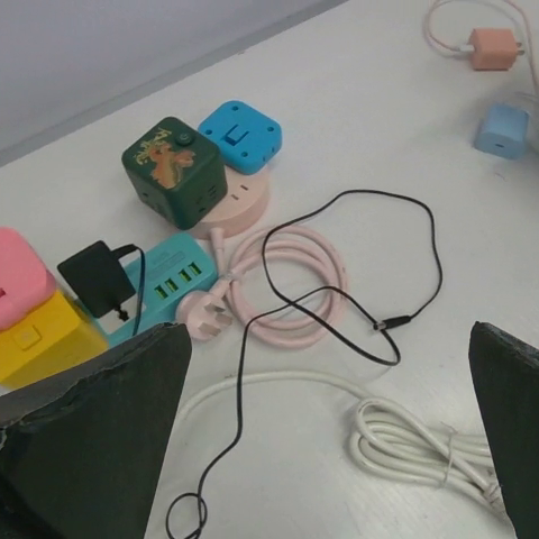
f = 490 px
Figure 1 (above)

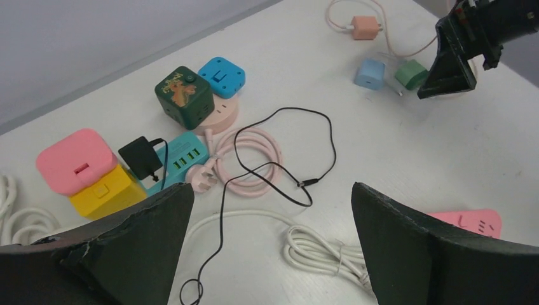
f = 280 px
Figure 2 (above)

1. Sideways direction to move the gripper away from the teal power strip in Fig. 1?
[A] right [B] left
[A]
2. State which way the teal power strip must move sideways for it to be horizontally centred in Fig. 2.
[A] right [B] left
[A]
